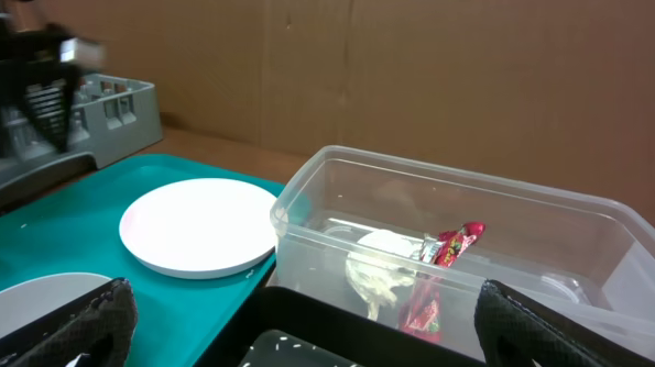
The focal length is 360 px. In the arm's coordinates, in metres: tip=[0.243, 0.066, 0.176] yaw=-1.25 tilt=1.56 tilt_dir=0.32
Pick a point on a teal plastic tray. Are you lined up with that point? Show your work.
Teal plastic tray: pixel (54, 238)
Where the gripper would land if lowered straight down: below the image
Offset right in the image ~ -0.260 m
Offset up in the image ~ 0.242 m
Image right, in the arm's axes = (cos(yaw), sin(yaw)) = (cos(-1.25), sin(-1.25)) = (0.315, -0.949)
Image up, in the arm's axes = (-sin(yaw), cos(yaw)) = (0.949, 0.315)
Move = offset right * image right + offset up * image up = -0.260 * (0.315, -0.949) + 0.242 * (0.949, 0.315) = (0.148, 0.323) m
Target = tip + move = (0.243, 0.066) + (0.148, 0.323) = (0.391, 0.389) m
Distance to move = sqrt(0.148**2 + 0.323**2) = 0.355 m
Lined up (within 0.02 m)? 0.355 >= 0.02, so no
